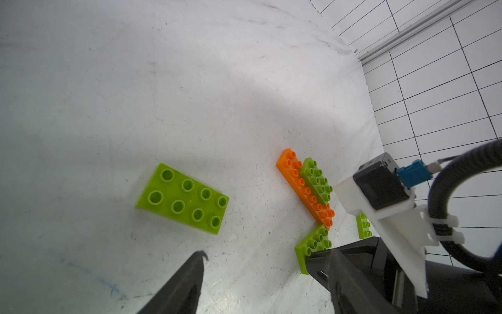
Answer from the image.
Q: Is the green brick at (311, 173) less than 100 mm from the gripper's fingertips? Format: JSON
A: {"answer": false}
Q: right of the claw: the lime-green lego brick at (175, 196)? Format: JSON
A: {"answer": false}
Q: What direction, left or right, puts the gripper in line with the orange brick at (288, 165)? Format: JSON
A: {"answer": "right"}
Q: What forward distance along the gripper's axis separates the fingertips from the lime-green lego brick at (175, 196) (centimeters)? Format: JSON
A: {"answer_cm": 4.2}
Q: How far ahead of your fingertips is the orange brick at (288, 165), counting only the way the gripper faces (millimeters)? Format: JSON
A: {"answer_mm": 134}
